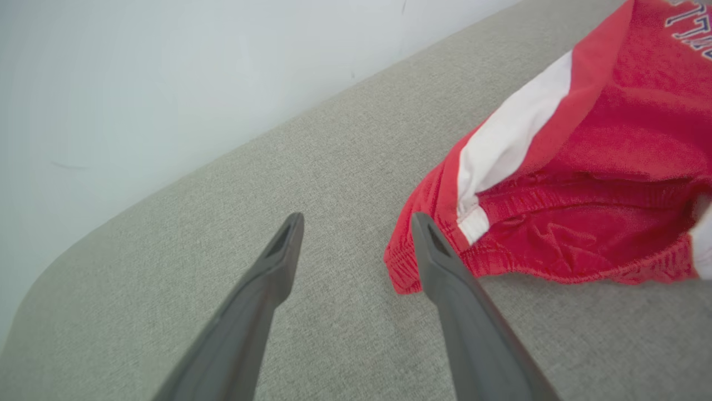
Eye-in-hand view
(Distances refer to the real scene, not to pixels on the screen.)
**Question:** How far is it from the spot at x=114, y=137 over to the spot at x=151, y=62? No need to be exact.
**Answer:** 123 mm

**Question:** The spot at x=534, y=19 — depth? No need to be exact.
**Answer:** 313 mm

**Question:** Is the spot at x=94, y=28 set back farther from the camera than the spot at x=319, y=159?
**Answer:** Yes

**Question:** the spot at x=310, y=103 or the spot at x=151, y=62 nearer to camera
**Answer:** The spot at x=151, y=62

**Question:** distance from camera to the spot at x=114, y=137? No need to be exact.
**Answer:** 368 mm

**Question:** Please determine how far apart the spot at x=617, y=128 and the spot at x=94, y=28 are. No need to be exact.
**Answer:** 487 mm

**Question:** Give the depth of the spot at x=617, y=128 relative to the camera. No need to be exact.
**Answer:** 136 mm

